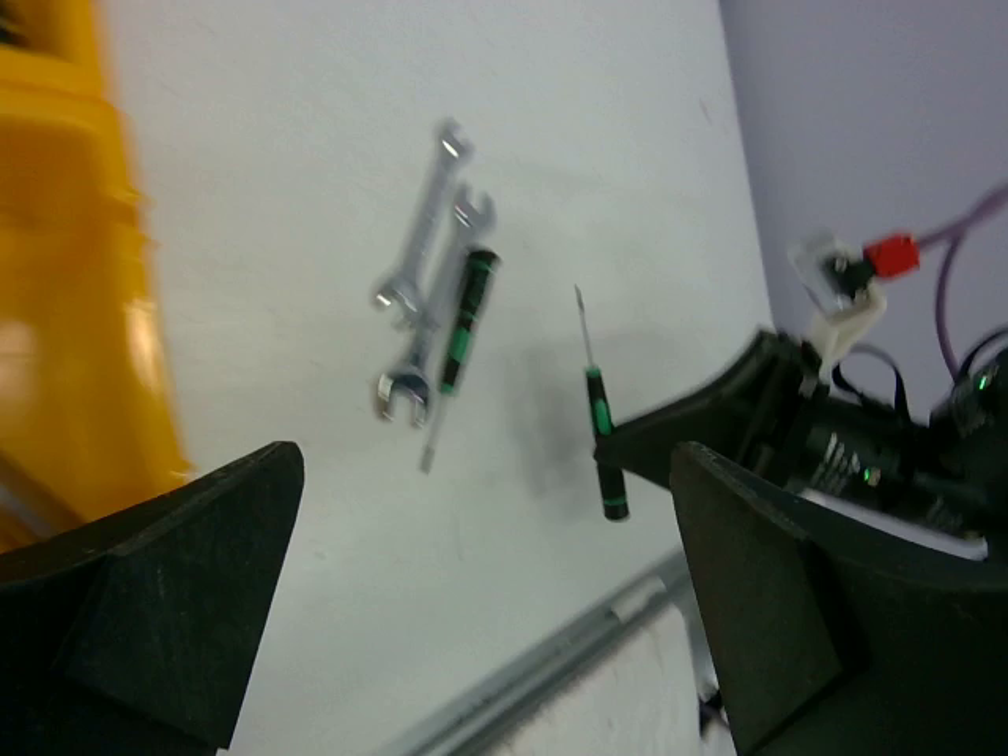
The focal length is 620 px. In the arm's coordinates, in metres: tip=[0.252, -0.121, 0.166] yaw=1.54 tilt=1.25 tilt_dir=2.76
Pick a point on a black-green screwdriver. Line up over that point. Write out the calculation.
Black-green screwdriver: pixel (610, 476)
Spot straight below the gripper: (213, 483)
Error right in the picture ≈ 0.213 m
Error up in the picture ≈ 0.010 m
Picture right, in the arm's axes = (cos(yaw), sin(yaw)) = (cos(1.54), sin(1.54)) = (0.031, 1.000)
Picture up, in the arm's axes = (-sin(yaw), cos(yaw)) = (-1.000, 0.031)
Move = error right × picture right + error up × picture up = 0.213 × (0.031, 1.000) + 0.010 × (-1.000, 0.031) = (-0.003, 0.213) m
Goal = tip + move = (0.252, -0.121) + (-0.003, 0.213) = (0.249, 0.092) m
Length of the move = √((-0.003)² + 0.213²) = 0.213 m
Lined up already (within 0.02 m)? 0.213 ≥ 0.02, so no
